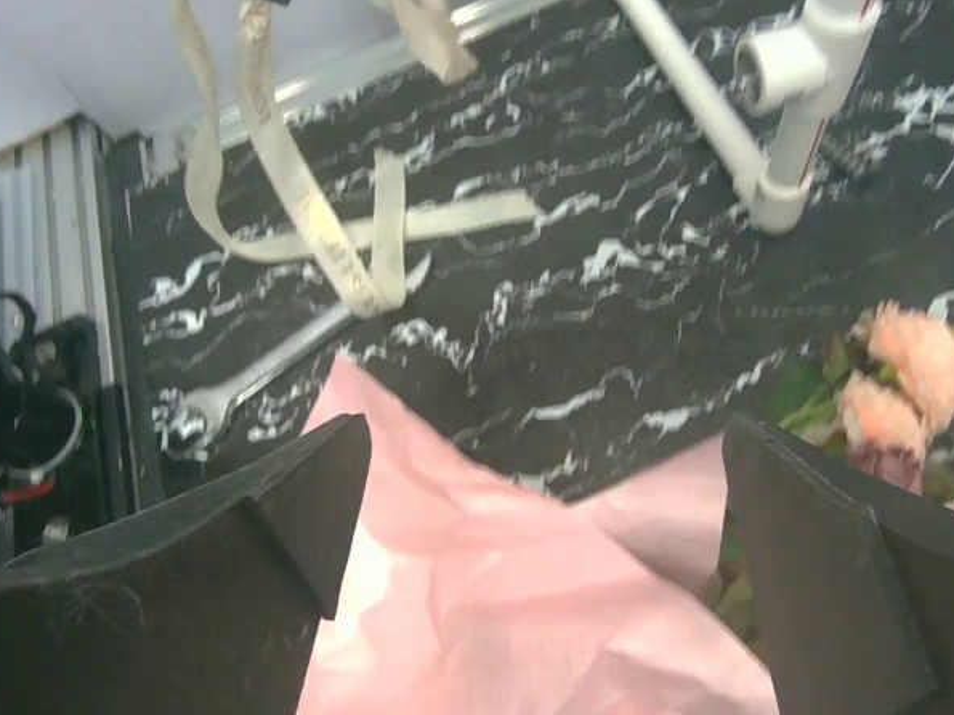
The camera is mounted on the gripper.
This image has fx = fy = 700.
**Question:** Which direction, left or right, do you sweep the metal wrench @ <220, 398> to get it closer to the gripper, as the camera sees it?
**Answer:** Right.

**Question:** In the camera view, which side of the metal wrench @ <220, 398>, left or right, faces away from the gripper?
**Answer:** Left.

